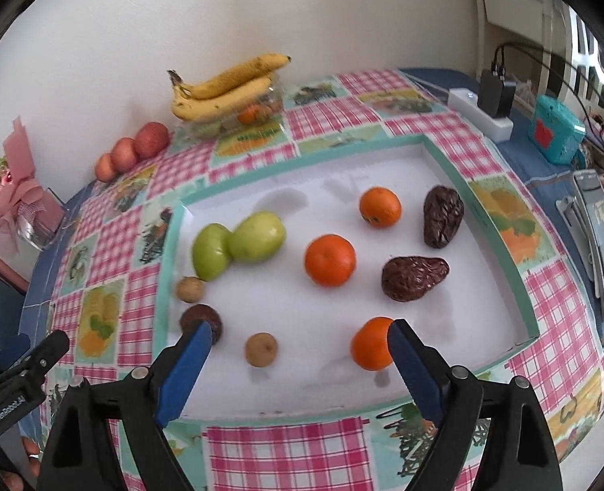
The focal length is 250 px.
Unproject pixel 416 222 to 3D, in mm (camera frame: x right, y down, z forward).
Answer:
(103, -22, 206)

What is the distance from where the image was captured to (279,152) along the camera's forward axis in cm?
29.8

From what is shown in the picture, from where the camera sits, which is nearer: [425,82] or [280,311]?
[280,311]

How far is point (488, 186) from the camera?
210 millimetres

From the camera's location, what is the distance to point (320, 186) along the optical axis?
25.5 cm

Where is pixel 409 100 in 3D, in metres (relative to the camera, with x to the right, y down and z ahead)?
(0.175, -0.237, 0.324)

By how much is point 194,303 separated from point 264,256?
85mm

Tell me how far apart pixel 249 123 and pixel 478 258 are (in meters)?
0.377

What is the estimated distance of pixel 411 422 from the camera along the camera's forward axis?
0.407 ft

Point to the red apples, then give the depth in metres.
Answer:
(138,148), 0.400 metres

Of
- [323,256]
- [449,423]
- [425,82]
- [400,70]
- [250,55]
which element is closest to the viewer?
[449,423]

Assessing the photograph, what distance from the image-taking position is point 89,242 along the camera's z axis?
333 millimetres

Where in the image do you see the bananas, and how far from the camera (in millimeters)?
(223,88), 340 millimeters

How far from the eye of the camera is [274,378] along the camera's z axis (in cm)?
16.3

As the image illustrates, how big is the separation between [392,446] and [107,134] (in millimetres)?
760

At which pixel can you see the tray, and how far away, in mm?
(496, 236), 154 mm

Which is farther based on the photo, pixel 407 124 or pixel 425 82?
pixel 425 82

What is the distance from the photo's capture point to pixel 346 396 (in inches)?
5.74

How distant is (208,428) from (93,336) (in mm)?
214

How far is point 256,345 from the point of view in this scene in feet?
0.526
